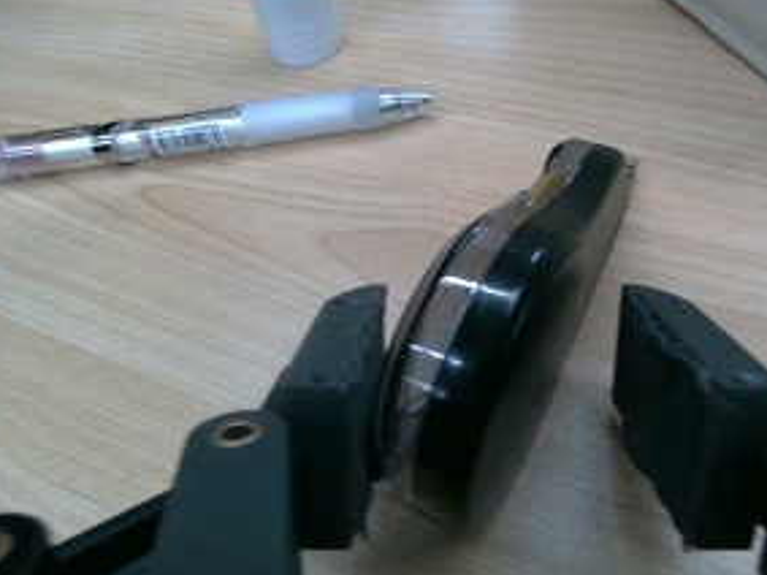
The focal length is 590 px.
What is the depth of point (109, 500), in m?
0.112
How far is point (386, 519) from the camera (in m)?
0.105
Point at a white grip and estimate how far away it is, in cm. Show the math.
Location: (310, 115)
Opposite edges: (242, 125), (379, 106)
Apparent span = √((379 - 242)² + (125 - 106)²) = 138 px
True span ≈ 3.8 cm
Distance = focal length × true span / apparent span = 590 × 3.8 / 138 = 16.2 cm
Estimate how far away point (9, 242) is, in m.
0.156
